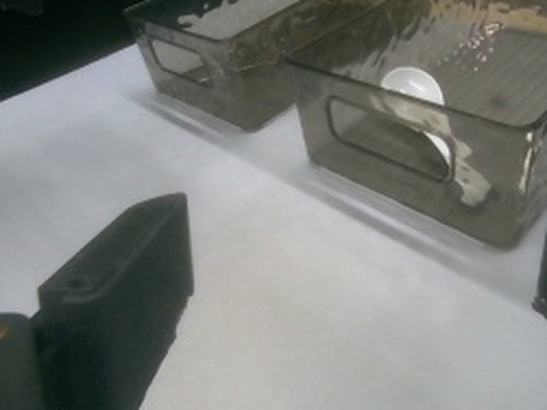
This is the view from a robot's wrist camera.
The depth of the point at <262, 81> is 0.36 metres.
In camera coordinates, the point at <535, 254> has a depth of 0.23 metres.
Looking through the camera, the point at <330, 234> is about 0.27 metres away.
Looking through the camera, the point at <59, 140> is about 0.43 metres away.
The image puts the point at <369, 59> at a depth of 0.33 metres.
The camera sees the point at <153, 179> at a depth of 0.35 metres.
The camera is separated from the point at <1, 92> by 0.56 metres.
